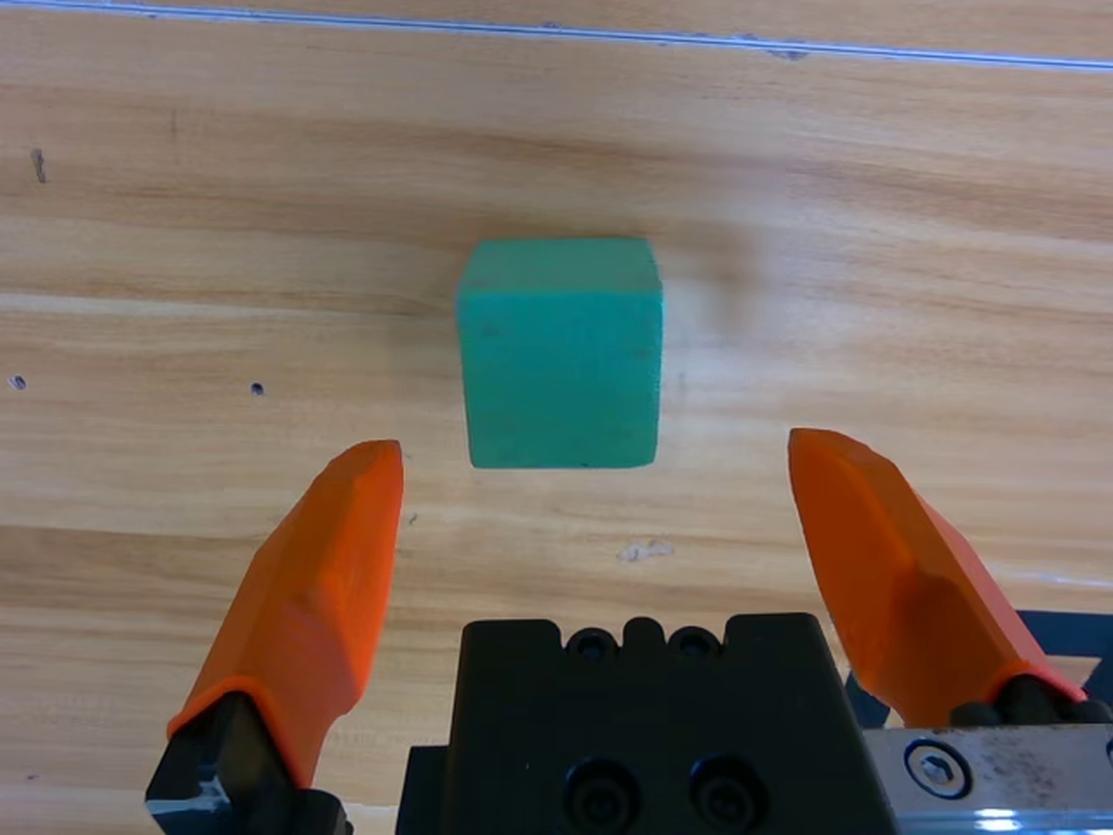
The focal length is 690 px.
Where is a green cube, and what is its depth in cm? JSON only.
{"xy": [562, 352], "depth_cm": 13.6}
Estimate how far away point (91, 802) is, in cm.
28.8
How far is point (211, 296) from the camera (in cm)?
17.5
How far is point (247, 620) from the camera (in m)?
0.087
